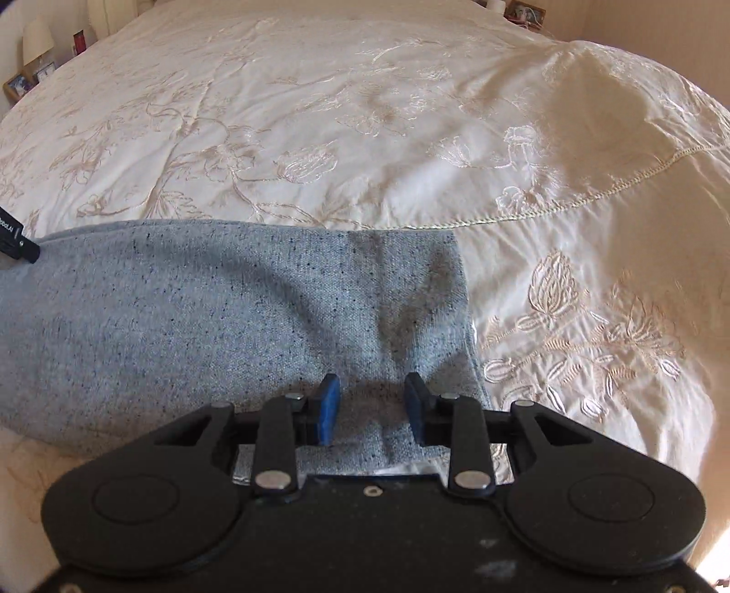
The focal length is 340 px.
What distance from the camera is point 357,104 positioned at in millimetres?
338

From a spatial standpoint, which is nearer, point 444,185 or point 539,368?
point 539,368

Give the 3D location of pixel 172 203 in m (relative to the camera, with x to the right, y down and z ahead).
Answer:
(-0.162, -0.076, 0.227)

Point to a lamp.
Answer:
[36,39]

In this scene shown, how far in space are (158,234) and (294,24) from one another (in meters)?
0.752

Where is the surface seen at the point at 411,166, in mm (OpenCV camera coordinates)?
(31, -115, 276)

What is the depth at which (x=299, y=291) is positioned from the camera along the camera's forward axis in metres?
0.169

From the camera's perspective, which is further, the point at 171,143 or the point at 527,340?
the point at 171,143

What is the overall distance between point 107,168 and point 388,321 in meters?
0.331

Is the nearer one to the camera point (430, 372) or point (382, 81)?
point (430, 372)

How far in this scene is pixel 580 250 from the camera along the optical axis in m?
0.232

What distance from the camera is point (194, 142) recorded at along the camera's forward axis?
27.7 centimetres

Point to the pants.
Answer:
(205,329)

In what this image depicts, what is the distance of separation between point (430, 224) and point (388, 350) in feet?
0.387

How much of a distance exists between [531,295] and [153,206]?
0.961 feet

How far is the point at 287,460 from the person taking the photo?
6.2 cm

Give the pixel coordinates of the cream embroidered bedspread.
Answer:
(365, 119)

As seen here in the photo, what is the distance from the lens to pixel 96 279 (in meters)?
0.163

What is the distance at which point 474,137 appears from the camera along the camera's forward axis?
0.311 metres

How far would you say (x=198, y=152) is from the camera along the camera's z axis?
26.7 cm
